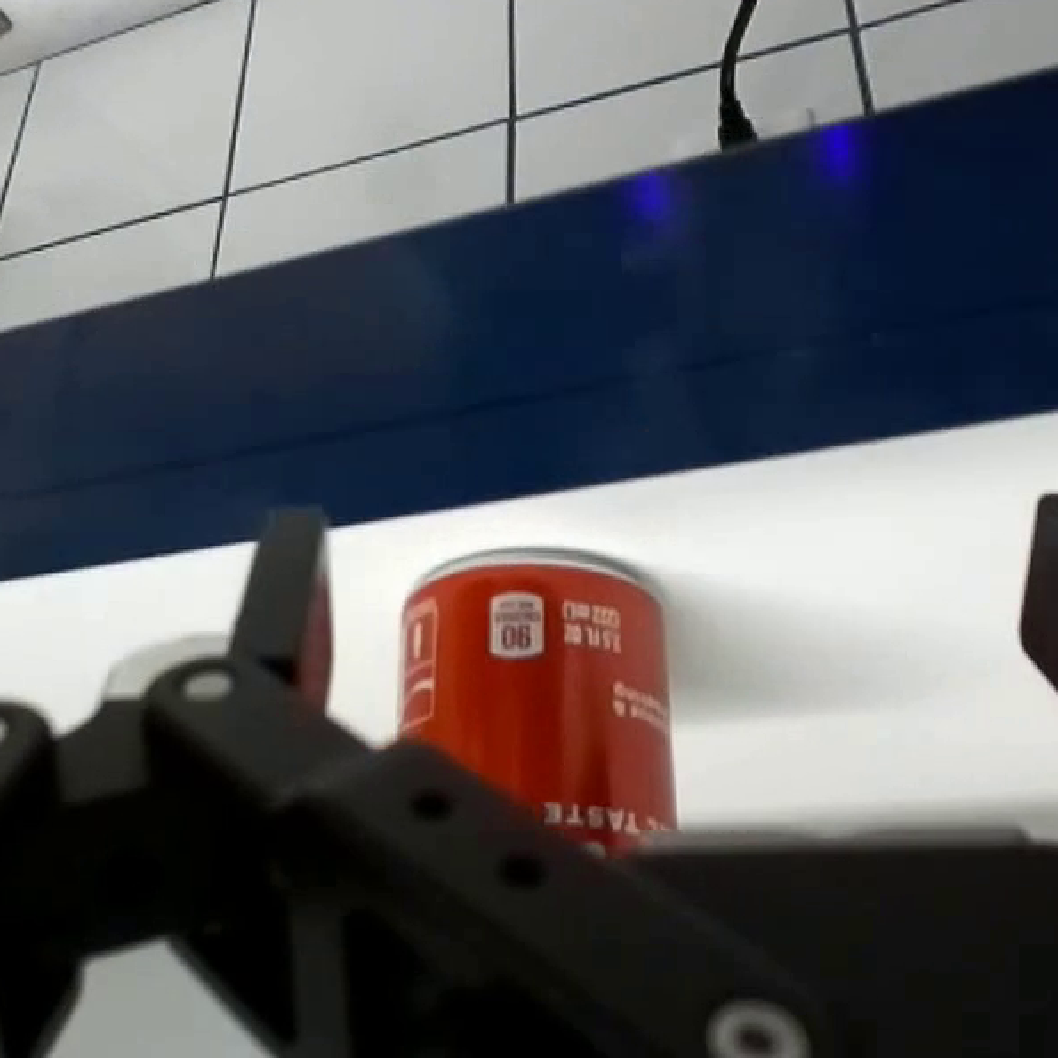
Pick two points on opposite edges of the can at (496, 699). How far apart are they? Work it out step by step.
Real span: about 5.4 cm
Edges: (399, 699), (669, 699)
Span in pixels = 669 - 399 = 270 px
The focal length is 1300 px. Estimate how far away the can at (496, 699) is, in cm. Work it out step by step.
Depth = focal length * real span / span in pixels = 1300 * 5.4 / 270 = 26.0 cm
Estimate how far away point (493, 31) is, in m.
0.84
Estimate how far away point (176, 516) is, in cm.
28.3
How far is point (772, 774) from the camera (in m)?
0.38
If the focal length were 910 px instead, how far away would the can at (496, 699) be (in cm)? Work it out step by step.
Depth = focal length * real span / span in pixels = 910 * 5.4 / 270 = 18.2 cm
